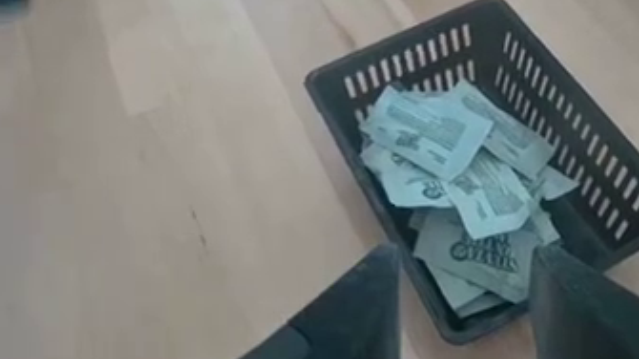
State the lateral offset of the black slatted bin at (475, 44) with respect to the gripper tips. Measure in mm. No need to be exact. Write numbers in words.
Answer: twenty-six millimetres right
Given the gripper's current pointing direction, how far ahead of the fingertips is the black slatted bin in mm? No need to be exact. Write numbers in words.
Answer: two hundred forty-eight millimetres
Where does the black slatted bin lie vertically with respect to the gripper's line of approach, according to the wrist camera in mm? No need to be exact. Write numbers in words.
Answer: six millimetres up
